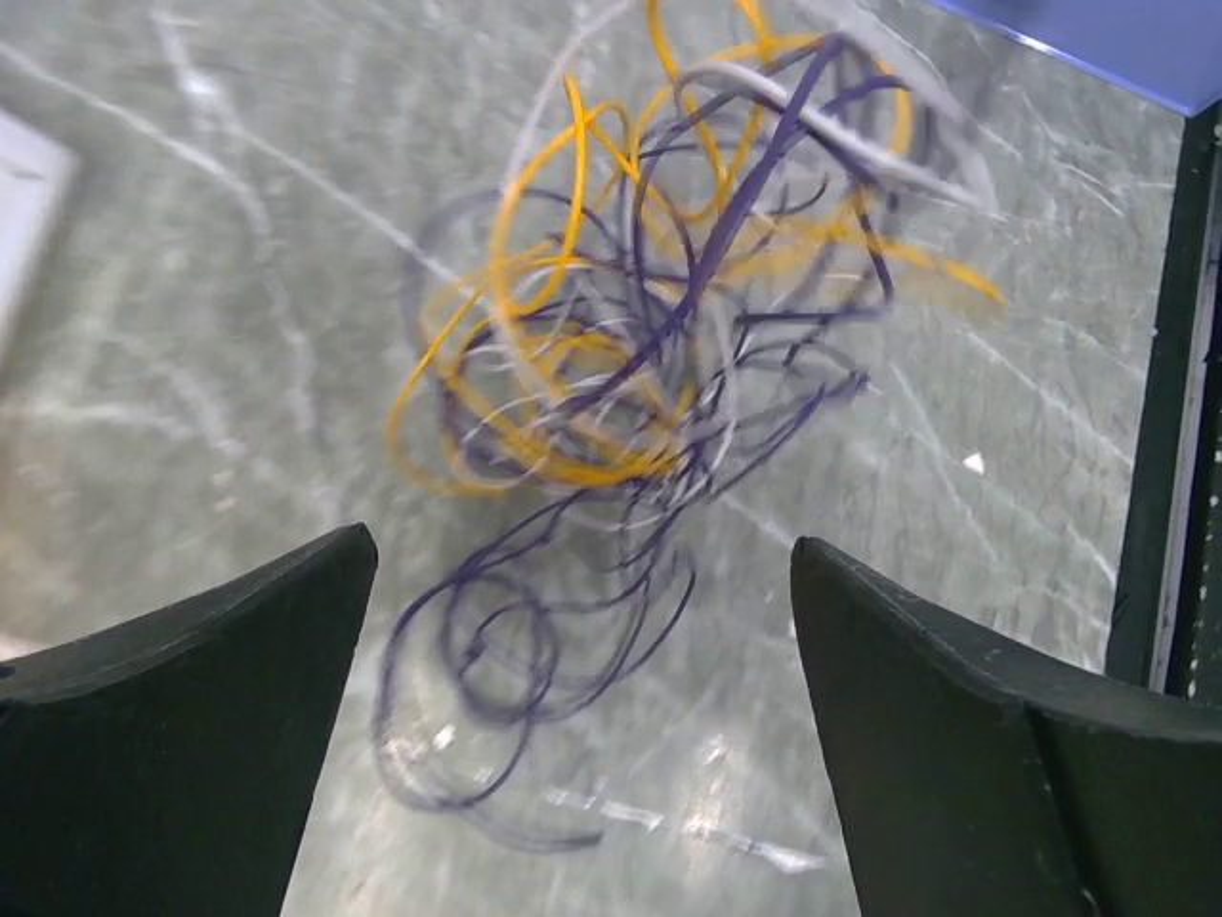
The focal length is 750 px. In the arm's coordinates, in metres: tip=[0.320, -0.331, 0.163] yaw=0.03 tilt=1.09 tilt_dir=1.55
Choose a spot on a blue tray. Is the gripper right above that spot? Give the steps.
Blue tray: pixel (1156, 48)
Where the gripper would land: (560, 585)
Error right in the image ≈ 0.265 m
Error up in the image ≈ 0.244 m
Image right, in the arm's axes = (cos(yaw), sin(yaw)) = (cos(0.03), sin(0.03)) = (1.000, 0.030)
Image up, in the arm's axes = (-sin(yaw), cos(yaw)) = (-0.030, 1.000)
Move = error right * image right + error up * image up = 0.265 * (1.000, 0.030) + 0.244 * (-0.030, 1.000) = (0.258, 0.252) m
Goal = tip + move = (0.320, -0.331) + (0.258, 0.252) = (0.578, -0.079) m
Distance to move = sqrt(0.258^2 + 0.252^2) = 0.361 m
Lined up (within 0.02 m)? 0.361 >= 0.02, so no
